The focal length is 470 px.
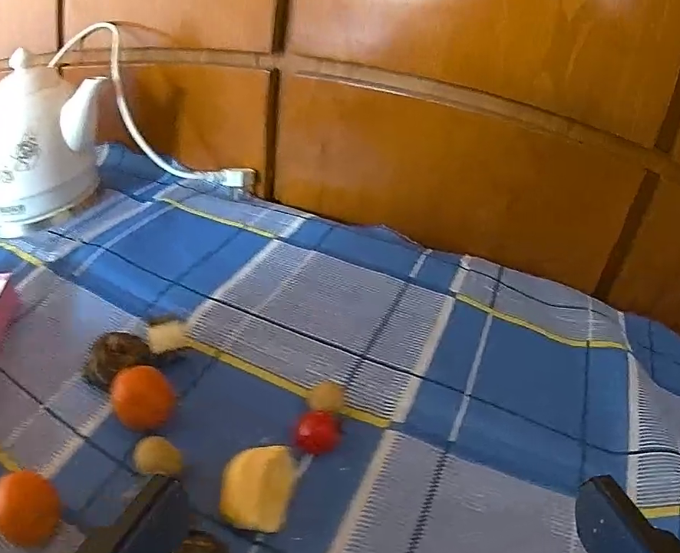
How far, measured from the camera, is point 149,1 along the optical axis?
47.3cm

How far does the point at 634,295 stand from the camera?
42.8 centimetres

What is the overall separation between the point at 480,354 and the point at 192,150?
422mm

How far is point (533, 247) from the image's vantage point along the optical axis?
454 millimetres

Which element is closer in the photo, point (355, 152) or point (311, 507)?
point (311, 507)

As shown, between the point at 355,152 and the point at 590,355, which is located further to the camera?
the point at 355,152

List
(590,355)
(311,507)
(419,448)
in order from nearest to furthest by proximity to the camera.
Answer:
(311,507), (419,448), (590,355)

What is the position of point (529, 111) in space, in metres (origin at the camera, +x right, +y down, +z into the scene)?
(0.169, -0.157, 0.393)

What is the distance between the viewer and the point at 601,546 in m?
0.078

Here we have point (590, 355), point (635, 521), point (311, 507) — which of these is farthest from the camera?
point (590, 355)

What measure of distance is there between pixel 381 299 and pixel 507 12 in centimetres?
28.2

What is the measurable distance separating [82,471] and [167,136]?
0.444 metres

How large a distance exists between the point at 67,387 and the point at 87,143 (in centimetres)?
29.0

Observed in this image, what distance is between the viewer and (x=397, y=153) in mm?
465

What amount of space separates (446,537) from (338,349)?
6.26 inches

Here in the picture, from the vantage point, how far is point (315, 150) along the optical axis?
1.637 ft

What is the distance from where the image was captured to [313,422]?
26.8cm

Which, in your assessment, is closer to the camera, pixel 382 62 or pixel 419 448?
pixel 419 448

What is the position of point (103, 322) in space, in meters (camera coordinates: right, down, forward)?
(-0.187, 0.031, 0.339)

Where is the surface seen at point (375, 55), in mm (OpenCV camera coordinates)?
(30, -215, 422)

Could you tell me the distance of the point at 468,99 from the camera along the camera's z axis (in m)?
0.411

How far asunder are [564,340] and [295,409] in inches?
9.48

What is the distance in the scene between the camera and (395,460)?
269 millimetres
